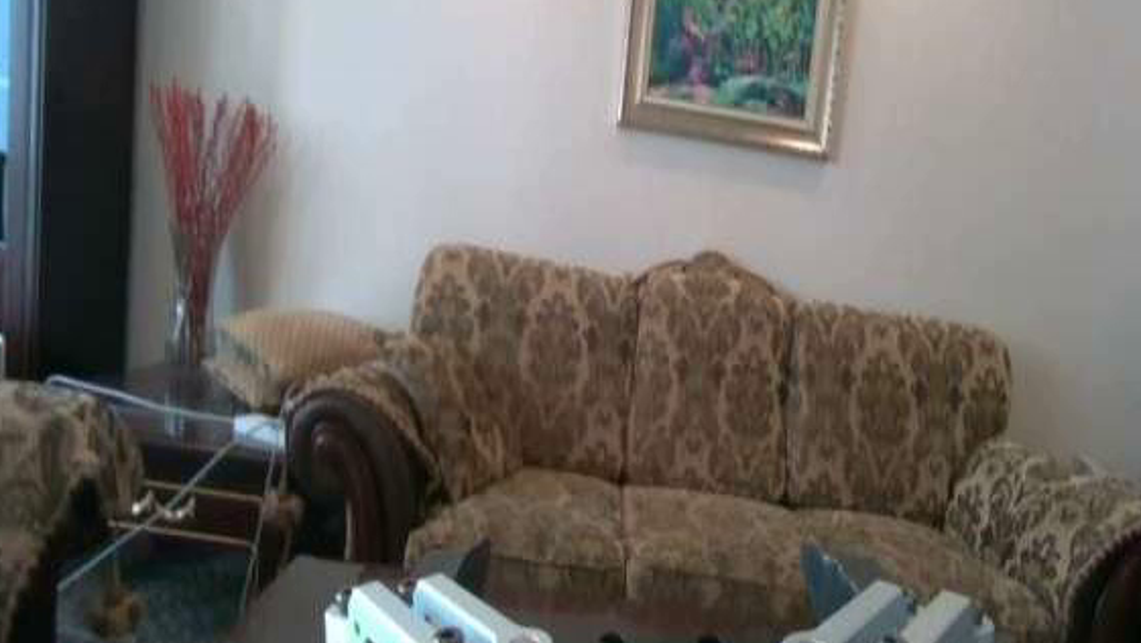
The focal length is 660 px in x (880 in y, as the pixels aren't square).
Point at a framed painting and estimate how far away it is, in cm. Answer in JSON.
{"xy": [737, 21], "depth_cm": 238.3}
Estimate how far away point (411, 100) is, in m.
2.387
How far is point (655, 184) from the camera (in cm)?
241.7
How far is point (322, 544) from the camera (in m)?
1.596
